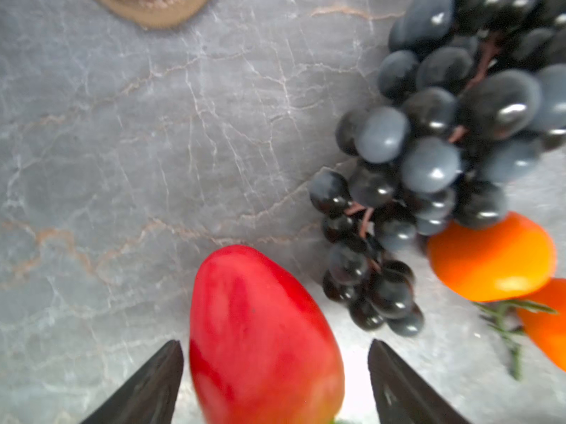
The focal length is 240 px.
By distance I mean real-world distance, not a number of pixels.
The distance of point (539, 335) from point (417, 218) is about 8.8 centimeters.
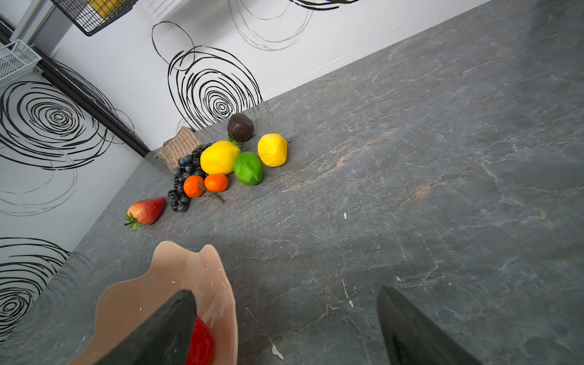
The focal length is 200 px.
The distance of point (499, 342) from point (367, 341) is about 8.8 centimeters.
